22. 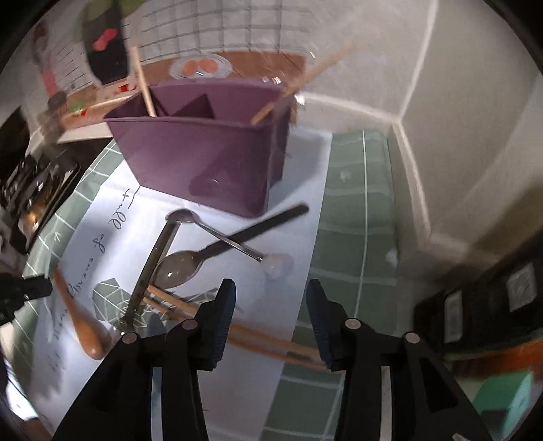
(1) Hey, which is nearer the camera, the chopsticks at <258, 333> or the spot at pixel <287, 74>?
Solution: chopsticks at <258, 333>
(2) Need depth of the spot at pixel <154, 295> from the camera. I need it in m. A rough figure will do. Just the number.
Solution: 0.16
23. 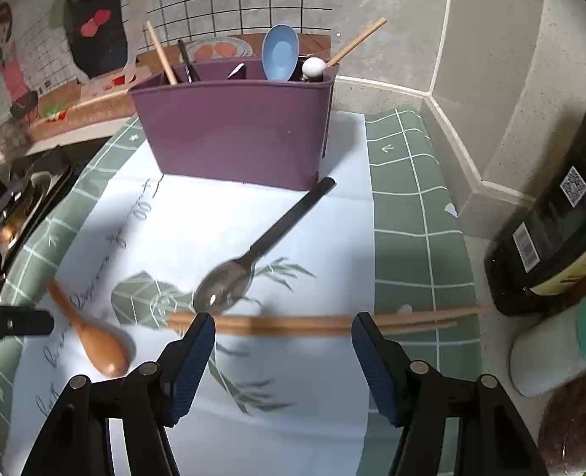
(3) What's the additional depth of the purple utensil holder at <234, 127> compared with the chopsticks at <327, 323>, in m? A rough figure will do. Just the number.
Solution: 0.03
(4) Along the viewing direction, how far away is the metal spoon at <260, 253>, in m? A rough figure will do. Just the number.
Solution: 0.20
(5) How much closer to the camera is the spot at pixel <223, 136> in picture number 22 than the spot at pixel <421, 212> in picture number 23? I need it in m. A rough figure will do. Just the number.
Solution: 0.09
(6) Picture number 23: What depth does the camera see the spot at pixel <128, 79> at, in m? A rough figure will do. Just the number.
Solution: 0.33
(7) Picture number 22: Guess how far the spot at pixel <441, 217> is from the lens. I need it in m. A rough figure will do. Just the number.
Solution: 0.13
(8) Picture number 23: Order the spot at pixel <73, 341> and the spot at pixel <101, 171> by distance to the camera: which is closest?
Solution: spot at pixel <73, 341>
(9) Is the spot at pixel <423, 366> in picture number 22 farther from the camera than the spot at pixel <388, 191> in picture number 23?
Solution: No.
